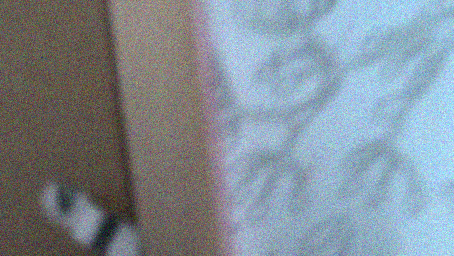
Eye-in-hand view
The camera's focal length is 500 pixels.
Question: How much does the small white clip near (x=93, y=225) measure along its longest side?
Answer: ~1.0 inches

